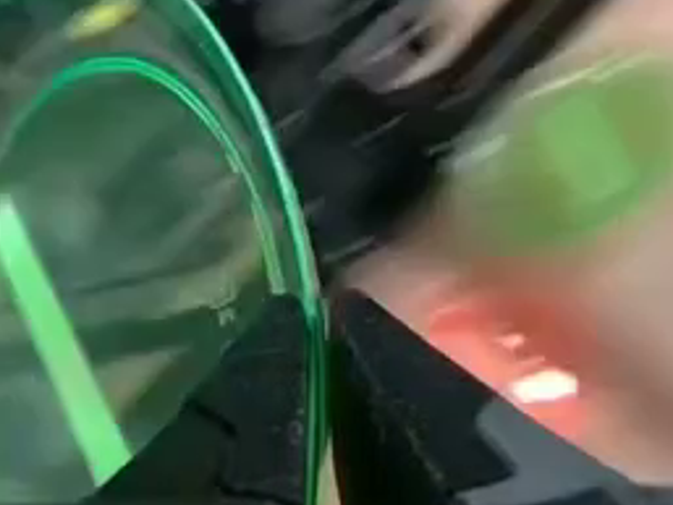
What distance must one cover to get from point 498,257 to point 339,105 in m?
0.171

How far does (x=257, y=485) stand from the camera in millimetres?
62

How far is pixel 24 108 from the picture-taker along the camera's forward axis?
0.653 ft

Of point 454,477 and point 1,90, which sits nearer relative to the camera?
point 454,477

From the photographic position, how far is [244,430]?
70 mm

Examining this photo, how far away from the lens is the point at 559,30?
2.132ft

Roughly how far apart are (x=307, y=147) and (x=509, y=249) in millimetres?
169

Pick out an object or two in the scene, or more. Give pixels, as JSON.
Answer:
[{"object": "plate", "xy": [72, 247]}]

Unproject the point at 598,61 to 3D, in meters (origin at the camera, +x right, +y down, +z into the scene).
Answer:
(0.179, -0.133, 0.604)

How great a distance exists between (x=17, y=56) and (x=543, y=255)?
0.402 metres

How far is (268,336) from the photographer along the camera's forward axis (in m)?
0.091

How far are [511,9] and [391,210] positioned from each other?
19.3cm

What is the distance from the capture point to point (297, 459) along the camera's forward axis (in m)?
0.067

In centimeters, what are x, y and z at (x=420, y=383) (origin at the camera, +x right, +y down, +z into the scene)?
(0.7, 1.2, 8.1)

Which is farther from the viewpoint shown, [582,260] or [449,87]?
[449,87]

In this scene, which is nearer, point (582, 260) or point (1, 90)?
point (1, 90)

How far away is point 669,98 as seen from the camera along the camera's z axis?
542 mm

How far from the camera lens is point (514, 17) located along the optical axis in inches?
26.77
